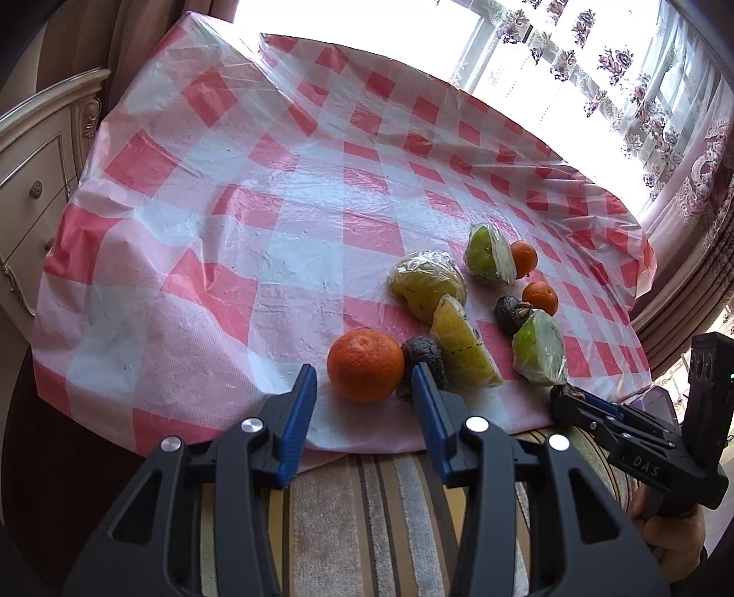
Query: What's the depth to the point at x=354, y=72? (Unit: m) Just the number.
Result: 0.425
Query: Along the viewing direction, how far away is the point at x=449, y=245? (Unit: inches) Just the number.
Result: 11.2
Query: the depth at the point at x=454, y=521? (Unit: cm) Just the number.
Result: 10.2
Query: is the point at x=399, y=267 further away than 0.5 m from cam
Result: No
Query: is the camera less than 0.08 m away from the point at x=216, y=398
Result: No
